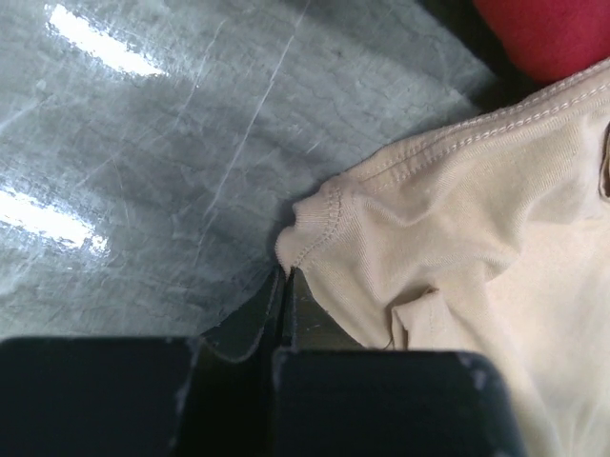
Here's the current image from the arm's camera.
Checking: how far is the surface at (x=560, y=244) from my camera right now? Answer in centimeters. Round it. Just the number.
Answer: 21
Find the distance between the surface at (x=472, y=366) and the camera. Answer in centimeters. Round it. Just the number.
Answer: 3
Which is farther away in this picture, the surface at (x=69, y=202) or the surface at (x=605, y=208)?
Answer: surface at (x=605, y=208)
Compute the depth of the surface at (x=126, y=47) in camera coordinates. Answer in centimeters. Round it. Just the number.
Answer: 11
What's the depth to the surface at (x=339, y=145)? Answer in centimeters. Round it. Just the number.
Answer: 15
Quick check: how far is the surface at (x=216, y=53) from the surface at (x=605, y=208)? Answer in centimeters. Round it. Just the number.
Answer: 23
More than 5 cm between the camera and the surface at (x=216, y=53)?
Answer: yes
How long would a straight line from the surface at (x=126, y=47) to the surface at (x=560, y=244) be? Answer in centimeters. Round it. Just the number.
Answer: 24
